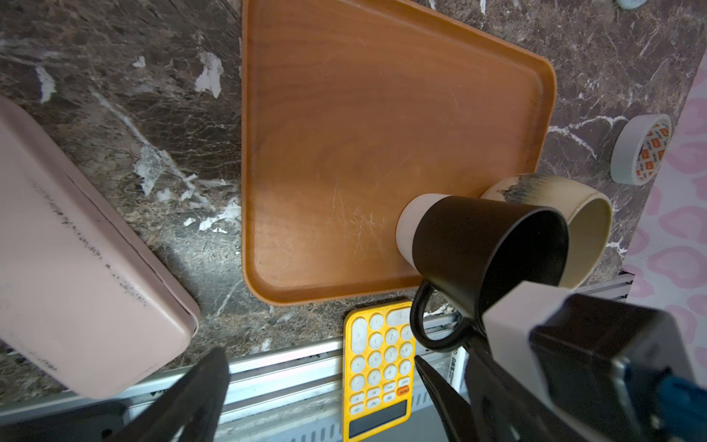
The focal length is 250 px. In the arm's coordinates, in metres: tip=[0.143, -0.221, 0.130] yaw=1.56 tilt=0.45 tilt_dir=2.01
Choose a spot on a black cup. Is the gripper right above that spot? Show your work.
Black cup: at (477, 246)
Spot straight below the gripper: (282, 248)
Gap right in the image ≈ 0.109 m
Gap up in the image ≈ 0.015 m
Image right, in the arm's axes = (cos(yaw), sin(yaw)) = (cos(1.56), sin(1.56)) = (0.011, 1.000)
Image up, in the arm's axes = (-sin(yaw), cos(yaw)) = (-1.000, 0.011)
Move = gap right · image right + gap up · image up = 0.109 · (0.011, 1.000) + 0.015 · (-1.000, 0.011) = (-0.014, 0.109) m
New position = tip + move = (0.143, -0.221) + (-0.014, 0.109) = (0.129, -0.112) m
Length of the move = √((-0.014)² + 0.109²) = 0.110 m
Lined up (within 0.02 m)? 0.110 ≥ 0.02, so no
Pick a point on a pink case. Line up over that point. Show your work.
Pink case: at (99, 315)
Spot straight below the gripper: (282, 248)
Gap right in the image ≈ -0.108 m
Gap up in the image ≈ -0.012 m
Image right, in the arm's axes = (cos(yaw), sin(yaw)) = (cos(1.56), sin(1.56)) = (0.011, 1.000)
Image up, in the arm's axes = (-sin(yaw), cos(yaw)) = (-1.000, 0.011)
Move = gap right · image right + gap up · image up = -0.108 · (0.011, 1.000) + (-0.012) · (-1.000, 0.011) = (0.011, -0.108) m
New position = tip + move = (0.143, -0.221) + (0.011, -0.108) = (0.154, -0.329) m
Length of the move = √(0.011² + (-0.108)²) = 0.109 m
Lined up before moving (within 0.02 m)? 0.109 ≥ 0.02, so no
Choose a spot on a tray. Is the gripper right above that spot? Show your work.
Tray: at (394, 106)
Spot straight below the gripper: (282, 248)
Gap right in the image ≈ 0.099 m
Gap up in the image ≈ 0.103 m
Image right, in the arm's axes = (cos(yaw), sin(yaw)) = (cos(1.56), sin(1.56)) = (0.011, 1.000)
Image up, in the arm's axes = (-sin(yaw), cos(yaw)) = (-1.000, 0.011)
Move = gap right · image right + gap up · image up = 0.099 · (0.011, 1.000) + 0.103 · (-1.000, 0.011) = (-0.102, 0.100) m
New position = tip + move = (0.143, -0.221) + (-0.102, 0.100) = (0.041, -0.121) m
Length of the move = √((-0.102)² + 0.100²) = 0.143 m
Lined up (within 0.02 m)? 0.143 ≥ 0.02, so no
